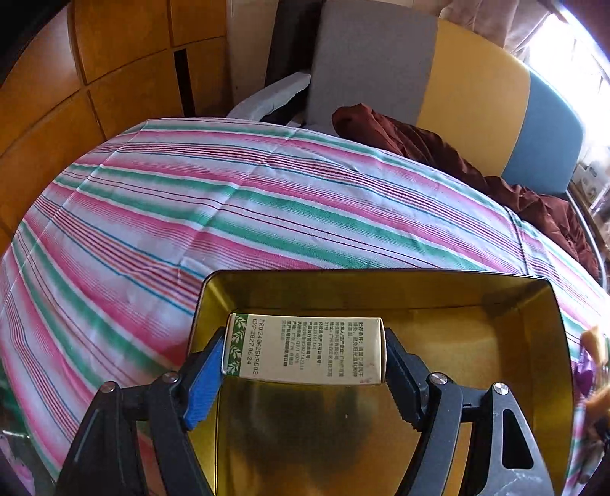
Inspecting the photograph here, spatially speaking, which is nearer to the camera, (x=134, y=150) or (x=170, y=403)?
(x=170, y=403)

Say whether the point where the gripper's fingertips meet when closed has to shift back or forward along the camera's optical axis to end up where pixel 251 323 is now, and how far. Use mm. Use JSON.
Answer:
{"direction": "back", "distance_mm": 35}

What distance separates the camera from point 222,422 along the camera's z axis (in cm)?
11.7

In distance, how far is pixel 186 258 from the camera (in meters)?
0.179

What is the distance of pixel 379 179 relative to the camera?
0.786ft

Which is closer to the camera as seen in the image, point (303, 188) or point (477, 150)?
point (303, 188)

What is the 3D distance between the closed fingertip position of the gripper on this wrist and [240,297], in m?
0.041

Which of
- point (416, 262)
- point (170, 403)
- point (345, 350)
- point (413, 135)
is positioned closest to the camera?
point (170, 403)

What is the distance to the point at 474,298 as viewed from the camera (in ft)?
0.491

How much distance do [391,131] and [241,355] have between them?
386mm

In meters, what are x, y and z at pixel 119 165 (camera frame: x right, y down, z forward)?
(-0.298, -0.164, 0.266)

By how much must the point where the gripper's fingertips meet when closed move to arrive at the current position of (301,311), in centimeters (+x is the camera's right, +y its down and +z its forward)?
(-0.1, -0.5, 2.1)

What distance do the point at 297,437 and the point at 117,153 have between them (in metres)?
0.494

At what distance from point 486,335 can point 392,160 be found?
0.759 ft

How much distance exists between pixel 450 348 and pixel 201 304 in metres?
0.171

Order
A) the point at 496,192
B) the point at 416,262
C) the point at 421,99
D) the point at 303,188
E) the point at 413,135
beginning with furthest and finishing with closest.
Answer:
the point at 421,99 > the point at 413,135 > the point at 496,192 > the point at 303,188 > the point at 416,262

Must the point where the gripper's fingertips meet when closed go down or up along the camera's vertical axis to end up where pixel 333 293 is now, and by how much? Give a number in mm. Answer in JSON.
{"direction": "up", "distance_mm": 19}

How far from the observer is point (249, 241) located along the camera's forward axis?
18.9 centimetres

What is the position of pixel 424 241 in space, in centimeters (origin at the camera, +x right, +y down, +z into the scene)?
(11.3, -2.3, 19.7)

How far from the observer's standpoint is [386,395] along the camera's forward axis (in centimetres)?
12.8

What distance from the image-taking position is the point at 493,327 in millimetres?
150

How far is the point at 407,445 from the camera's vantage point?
108 millimetres

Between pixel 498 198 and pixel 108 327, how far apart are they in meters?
0.516

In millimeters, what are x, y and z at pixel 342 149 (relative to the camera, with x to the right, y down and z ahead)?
(51, -149, 269)

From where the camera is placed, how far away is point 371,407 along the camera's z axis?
4.90 inches

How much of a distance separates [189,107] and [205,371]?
1003mm

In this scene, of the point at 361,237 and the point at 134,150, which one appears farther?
the point at 134,150
